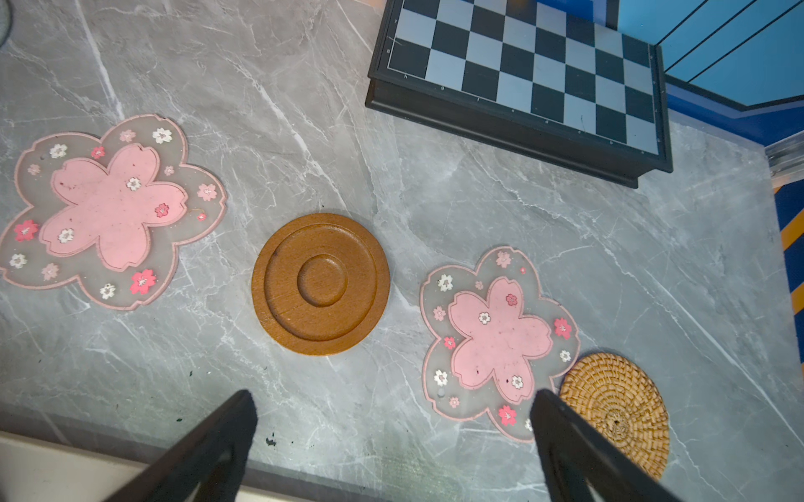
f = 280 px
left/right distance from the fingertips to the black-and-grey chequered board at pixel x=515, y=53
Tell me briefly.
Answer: Just about 5.1 inches to the right.
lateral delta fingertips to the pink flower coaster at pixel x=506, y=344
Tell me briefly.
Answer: 4.1 inches to the right or so.
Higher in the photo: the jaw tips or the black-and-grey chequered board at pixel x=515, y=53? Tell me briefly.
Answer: The black-and-grey chequered board at pixel x=515, y=53 is higher in the photo.
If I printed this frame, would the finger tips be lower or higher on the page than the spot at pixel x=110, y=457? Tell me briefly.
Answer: In the frame, the finger tips appear higher than the spot at pixel x=110, y=457.
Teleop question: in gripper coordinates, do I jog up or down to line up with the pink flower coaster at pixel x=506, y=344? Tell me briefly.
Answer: Move down.
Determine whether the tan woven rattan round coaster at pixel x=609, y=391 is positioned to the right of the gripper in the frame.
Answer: yes
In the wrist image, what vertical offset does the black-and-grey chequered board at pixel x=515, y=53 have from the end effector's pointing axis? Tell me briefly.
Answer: Nudge it 4.7 inches up.
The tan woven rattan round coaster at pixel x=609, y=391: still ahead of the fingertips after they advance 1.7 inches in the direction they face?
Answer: yes
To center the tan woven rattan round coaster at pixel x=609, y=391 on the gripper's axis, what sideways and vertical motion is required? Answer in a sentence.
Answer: The gripper should go 7.8 inches to the right and 5.4 inches down.
